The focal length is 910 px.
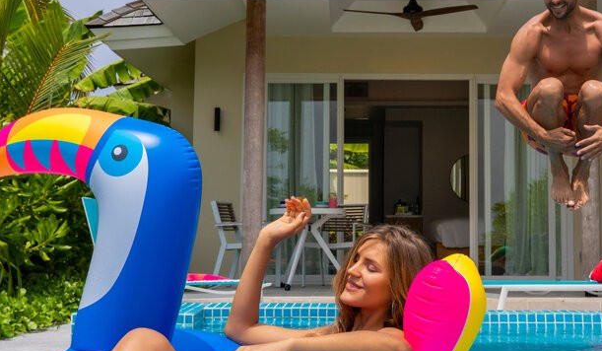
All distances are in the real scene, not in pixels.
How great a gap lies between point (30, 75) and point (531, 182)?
220 inches

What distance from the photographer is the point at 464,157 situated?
57.3 ft

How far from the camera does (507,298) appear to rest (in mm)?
8144

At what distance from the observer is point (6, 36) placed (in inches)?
319

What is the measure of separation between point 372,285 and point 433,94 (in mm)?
11928

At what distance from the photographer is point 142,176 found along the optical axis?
2963 mm

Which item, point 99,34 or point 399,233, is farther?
point 99,34

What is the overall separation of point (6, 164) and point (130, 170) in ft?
1.37

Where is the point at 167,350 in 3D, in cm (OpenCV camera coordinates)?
(-40, 53, 280)

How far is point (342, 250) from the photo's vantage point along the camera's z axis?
35.4 feet

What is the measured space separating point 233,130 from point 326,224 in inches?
59.9

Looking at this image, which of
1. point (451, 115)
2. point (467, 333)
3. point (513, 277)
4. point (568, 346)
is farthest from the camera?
point (451, 115)

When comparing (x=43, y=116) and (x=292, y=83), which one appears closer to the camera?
(x=43, y=116)

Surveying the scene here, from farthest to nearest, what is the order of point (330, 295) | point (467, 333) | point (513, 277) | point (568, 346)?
point (513, 277) → point (330, 295) → point (568, 346) → point (467, 333)

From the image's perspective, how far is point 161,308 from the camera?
302 cm

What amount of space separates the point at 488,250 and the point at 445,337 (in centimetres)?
772

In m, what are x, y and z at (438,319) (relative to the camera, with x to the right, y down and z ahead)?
(0.43, 0.45, 2.79)

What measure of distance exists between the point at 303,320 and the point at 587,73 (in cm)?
283

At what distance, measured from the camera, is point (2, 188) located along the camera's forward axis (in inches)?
283

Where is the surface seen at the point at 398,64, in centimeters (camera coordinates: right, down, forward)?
(112, -127, 1043)

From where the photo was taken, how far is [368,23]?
10.2 meters

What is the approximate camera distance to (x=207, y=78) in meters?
10.6

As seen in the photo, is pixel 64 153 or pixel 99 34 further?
pixel 99 34
